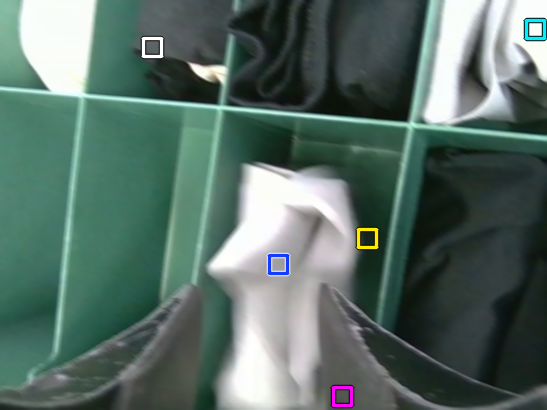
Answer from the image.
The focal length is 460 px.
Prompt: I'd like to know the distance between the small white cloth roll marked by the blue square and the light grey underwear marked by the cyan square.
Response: approx. 0.100 meters

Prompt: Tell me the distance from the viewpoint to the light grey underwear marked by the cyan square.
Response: approx. 0.126 meters

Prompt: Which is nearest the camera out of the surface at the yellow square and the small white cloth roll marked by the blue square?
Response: the small white cloth roll marked by the blue square

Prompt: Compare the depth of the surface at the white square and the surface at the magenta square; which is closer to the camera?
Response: the surface at the magenta square

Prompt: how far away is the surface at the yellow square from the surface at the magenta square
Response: approx. 0.087 meters

